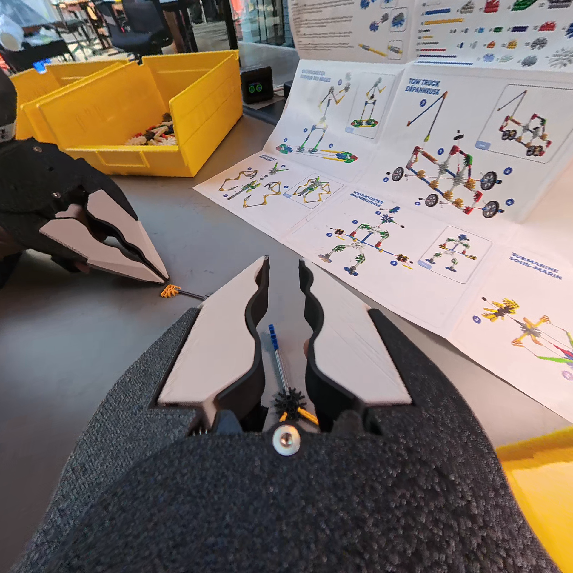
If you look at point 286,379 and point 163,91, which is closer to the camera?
point 286,379

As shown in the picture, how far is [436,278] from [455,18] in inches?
9.75

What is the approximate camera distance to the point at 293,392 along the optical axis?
0.175 meters

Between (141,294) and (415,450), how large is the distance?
10.48 inches

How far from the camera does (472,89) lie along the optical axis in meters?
0.242

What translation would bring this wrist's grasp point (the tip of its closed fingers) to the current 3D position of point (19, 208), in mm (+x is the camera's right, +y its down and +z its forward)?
(-214, -49, 40)

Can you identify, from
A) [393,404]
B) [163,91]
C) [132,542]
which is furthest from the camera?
[163,91]

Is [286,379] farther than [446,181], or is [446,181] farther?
[446,181]

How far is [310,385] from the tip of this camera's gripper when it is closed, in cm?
8.9

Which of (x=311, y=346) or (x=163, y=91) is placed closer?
(x=311, y=346)

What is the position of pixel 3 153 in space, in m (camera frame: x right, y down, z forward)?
(-0.230, -0.108, 0.195)

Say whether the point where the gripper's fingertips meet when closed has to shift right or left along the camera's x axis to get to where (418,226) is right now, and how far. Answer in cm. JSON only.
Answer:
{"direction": "right", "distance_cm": 15.0}

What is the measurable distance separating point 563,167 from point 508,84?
9.1 centimetres

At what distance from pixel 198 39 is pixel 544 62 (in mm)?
6140

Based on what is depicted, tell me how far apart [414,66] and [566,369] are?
0.330 meters

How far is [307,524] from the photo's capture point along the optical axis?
0.134 ft

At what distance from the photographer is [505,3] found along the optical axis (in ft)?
0.667

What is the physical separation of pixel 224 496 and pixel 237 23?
22.275 feet

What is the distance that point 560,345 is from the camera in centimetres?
18.2

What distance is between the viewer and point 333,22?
305 millimetres

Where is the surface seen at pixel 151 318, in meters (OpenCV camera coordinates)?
(-0.129, 0.030, 0.230)

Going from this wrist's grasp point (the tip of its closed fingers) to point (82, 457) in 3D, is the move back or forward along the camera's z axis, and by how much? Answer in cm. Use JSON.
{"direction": "back", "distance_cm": 10.0}

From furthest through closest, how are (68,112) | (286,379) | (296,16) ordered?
(68,112) > (296,16) > (286,379)

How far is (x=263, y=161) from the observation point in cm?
39.7

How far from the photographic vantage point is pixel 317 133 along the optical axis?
1.234 feet

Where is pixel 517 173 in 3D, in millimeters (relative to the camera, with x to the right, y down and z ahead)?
(229, -112, 239)

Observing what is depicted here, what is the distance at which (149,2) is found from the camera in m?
2.432
